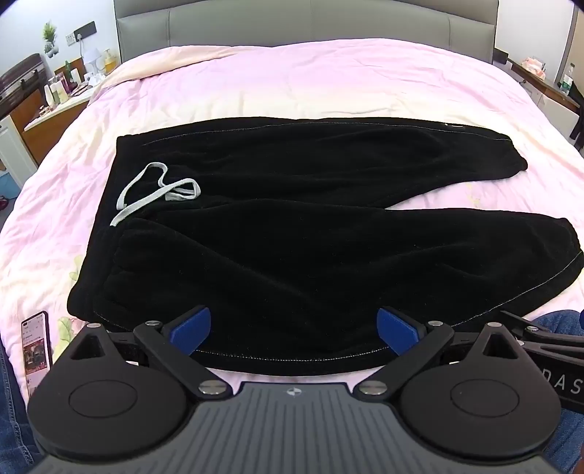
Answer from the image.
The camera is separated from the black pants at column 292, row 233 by 34.1cm.
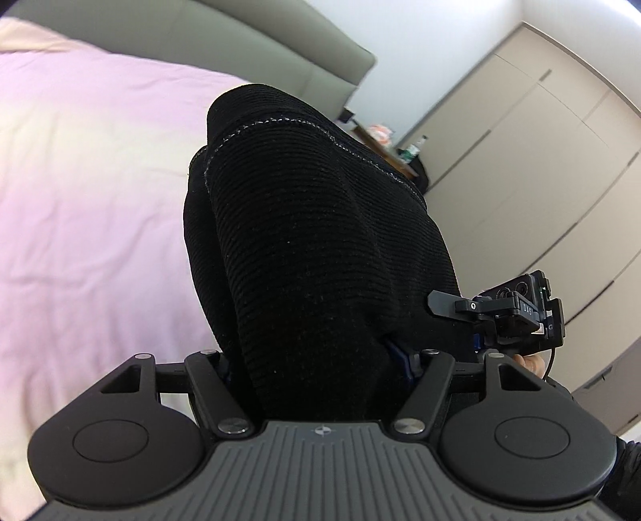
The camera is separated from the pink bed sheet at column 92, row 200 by 26.1cm.
